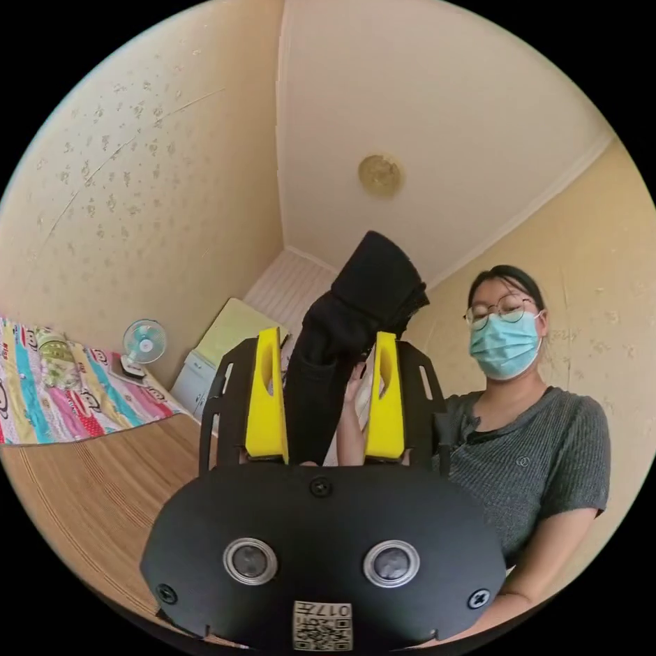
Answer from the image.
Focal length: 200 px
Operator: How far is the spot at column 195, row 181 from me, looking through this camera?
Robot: 1.10 meters
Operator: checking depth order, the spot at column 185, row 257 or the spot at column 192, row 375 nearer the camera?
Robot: the spot at column 185, row 257
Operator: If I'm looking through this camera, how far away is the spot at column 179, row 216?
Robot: 1.17 meters
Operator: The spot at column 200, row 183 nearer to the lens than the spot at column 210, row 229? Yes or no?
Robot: yes
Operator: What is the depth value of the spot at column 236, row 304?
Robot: 2.54 meters
